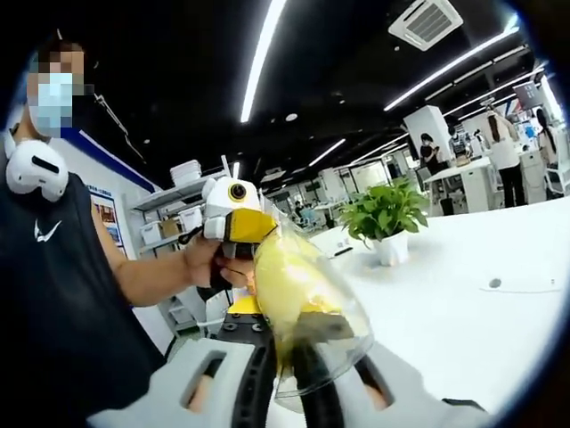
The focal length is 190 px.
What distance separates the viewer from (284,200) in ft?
19.62

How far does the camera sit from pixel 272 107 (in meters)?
2.79

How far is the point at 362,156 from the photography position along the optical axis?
17.552 feet

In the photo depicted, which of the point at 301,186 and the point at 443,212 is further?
the point at 301,186

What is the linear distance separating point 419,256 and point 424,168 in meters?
3.76

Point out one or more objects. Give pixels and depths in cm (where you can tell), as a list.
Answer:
- clear plastic bag (343,312)
- potted plant (385,218): 55.7 cm
- yellow silicone block (289,285)
- white table (463,330)
- dark shirt (53,294)

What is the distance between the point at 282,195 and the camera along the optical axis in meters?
6.00

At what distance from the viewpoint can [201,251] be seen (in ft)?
0.74

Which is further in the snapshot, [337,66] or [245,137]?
[245,137]

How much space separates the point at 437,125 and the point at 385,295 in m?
5.55

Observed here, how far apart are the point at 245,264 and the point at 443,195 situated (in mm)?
4137

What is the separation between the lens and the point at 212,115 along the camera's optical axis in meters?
2.42

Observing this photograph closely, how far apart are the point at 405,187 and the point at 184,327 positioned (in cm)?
265.6

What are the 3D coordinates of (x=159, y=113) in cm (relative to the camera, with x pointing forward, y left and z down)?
(184.3, 169.7, -129.5)

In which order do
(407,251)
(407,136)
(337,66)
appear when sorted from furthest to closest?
(407,136)
(337,66)
(407,251)

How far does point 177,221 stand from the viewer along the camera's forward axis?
6.561ft

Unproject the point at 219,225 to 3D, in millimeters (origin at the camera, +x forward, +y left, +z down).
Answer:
(164, 61, 14)

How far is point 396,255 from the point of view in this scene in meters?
0.62
